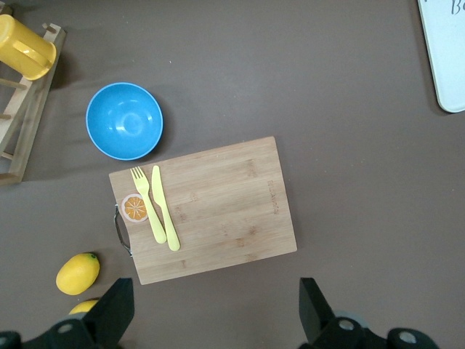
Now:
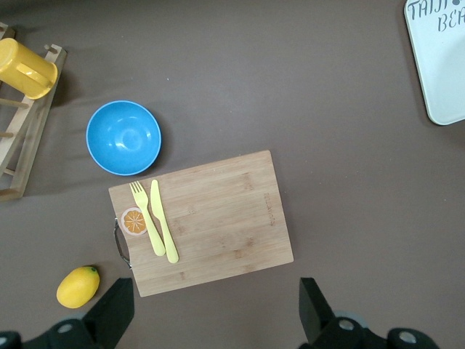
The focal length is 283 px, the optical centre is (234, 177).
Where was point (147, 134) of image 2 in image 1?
[148, 118]
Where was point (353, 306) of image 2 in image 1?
[356, 297]
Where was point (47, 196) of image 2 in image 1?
[46, 181]
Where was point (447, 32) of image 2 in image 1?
[461, 15]
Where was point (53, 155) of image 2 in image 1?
[52, 139]
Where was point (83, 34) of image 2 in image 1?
[83, 14]
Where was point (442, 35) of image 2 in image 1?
[455, 19]
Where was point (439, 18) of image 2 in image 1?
[453, 1]
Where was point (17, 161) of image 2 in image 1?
[15, 145]
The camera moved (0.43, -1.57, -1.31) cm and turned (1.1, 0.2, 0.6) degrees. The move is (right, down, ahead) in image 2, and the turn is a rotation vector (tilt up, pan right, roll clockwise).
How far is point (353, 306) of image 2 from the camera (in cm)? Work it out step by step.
Same point in image 1: (356, 297)
Lens distortion: small
Corrected for the turn = (356, 297) rotated by (-1.1, -0.2, -0.6) degrees = (357, 302)
Shift in x = 357 − 353 = 4 px, too small to triangulate
Estimated depth ≈ 60.7 cm
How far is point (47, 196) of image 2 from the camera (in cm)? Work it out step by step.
Same point in image 1: (46, 181)
Lens distortion: small
Corrected for the turn = (46, 181) rotated by (-1.1, -0.2, -0.6) degrees = (45, 188)
Shift in y = 188 − 196 = -8 px, too small to triangulate
Estimated depth ≈ 56.5 cm
